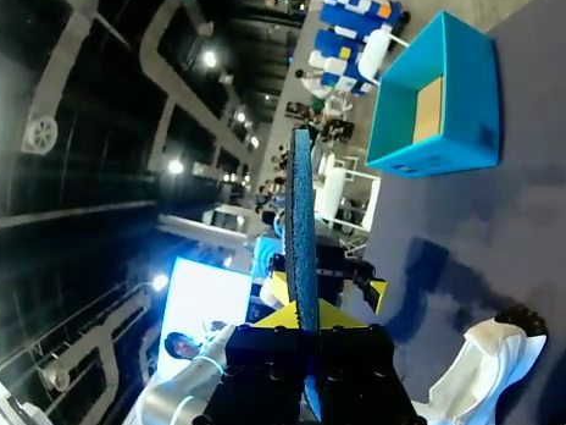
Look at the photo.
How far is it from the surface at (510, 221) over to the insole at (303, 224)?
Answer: 0.40 m
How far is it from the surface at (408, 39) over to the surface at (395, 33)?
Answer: 0.61 m
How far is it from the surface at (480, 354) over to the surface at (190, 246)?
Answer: 6.94 m
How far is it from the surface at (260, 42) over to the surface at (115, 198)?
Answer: 5.64 m
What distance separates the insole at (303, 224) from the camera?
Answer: 0.09 m
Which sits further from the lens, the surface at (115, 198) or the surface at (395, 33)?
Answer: the surface at (115, 198)
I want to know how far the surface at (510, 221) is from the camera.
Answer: 0.29 m
